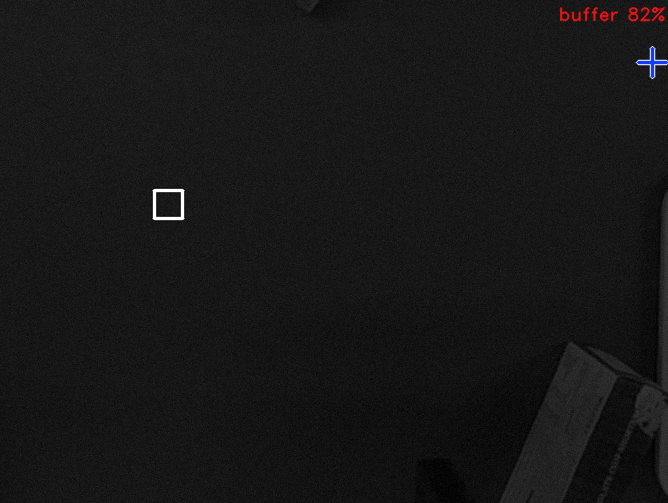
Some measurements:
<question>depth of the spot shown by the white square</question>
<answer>Approx. 522 mm.</answer>
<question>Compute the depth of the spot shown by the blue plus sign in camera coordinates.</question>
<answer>Approx. 541 mm.</answer>
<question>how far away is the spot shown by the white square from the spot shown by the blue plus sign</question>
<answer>Approx. 367 mm.</answer>
